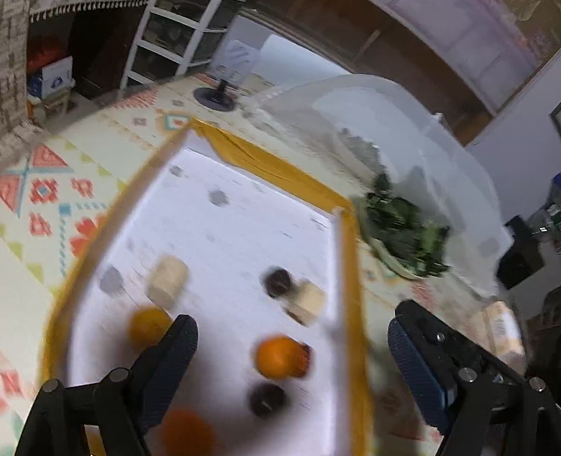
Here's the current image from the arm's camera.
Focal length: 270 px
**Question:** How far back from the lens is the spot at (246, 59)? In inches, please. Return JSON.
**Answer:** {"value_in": 14.7}

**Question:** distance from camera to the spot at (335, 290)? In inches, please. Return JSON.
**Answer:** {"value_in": 11.3}

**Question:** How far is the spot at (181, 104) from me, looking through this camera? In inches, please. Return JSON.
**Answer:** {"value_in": 14.5}

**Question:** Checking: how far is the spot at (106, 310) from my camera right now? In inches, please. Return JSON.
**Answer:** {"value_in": 6.3}

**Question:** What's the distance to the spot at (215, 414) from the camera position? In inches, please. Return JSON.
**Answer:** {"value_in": 6.1}

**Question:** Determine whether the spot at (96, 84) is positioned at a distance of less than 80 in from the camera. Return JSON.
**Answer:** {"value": true}

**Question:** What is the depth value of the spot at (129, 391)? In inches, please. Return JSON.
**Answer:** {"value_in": 2.4}

